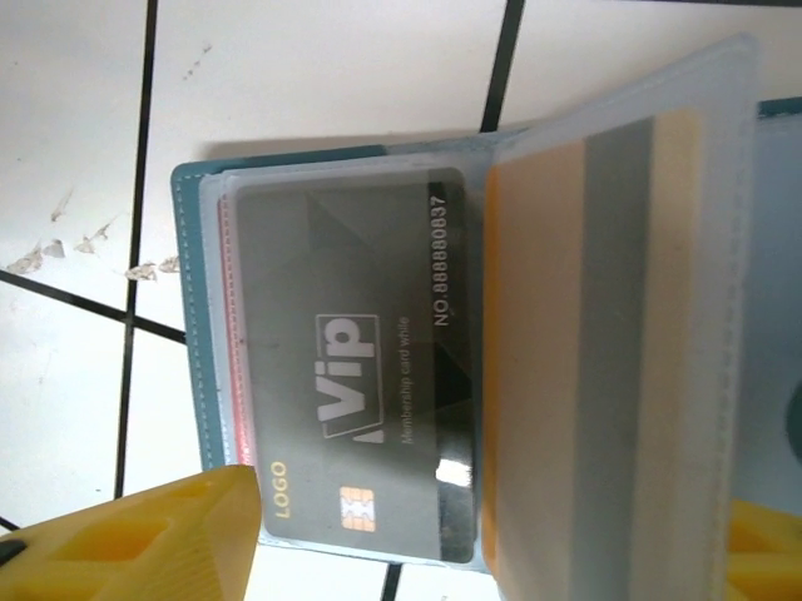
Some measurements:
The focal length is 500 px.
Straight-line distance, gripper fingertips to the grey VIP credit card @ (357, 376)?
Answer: Approximately 0.030 m.
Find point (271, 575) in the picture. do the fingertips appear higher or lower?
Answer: Higher.
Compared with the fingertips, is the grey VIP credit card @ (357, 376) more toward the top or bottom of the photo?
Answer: Top.
